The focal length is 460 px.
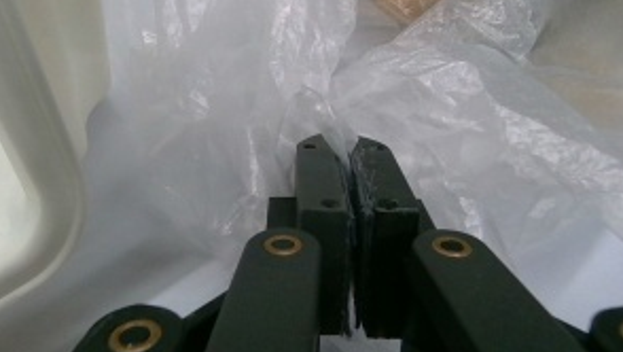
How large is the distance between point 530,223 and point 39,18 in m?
0.113

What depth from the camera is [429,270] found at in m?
0.067

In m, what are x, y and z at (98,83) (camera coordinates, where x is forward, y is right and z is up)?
(0.110, -0.052, 0.023)

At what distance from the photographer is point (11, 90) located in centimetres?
5.6

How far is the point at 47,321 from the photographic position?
91 millimetres

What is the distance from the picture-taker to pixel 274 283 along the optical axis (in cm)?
6.3

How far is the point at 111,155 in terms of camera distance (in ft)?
0.369

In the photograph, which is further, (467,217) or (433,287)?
(467,217)

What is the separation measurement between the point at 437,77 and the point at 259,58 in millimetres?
49

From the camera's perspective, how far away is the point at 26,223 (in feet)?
0.323

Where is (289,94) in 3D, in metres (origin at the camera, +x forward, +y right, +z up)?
(0.108, -0.005, 0.019)

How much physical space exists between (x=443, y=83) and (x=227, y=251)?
0.074 meters

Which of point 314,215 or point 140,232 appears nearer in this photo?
point 314,215

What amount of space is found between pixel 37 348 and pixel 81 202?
0.038m

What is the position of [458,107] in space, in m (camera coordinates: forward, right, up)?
(0.123, 0.039, 0.018)

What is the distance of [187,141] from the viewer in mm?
103

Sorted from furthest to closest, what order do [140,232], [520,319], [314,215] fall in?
[140,232] → [314,215] → [520,319]

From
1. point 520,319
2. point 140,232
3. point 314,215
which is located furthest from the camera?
point 140,232

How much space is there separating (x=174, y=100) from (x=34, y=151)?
0.047 meters

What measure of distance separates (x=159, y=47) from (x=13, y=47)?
6.3 centimetres

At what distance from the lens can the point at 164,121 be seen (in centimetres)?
10.5

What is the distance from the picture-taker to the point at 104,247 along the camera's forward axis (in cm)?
10.1

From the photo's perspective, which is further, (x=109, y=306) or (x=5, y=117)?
(x=109, y=306)
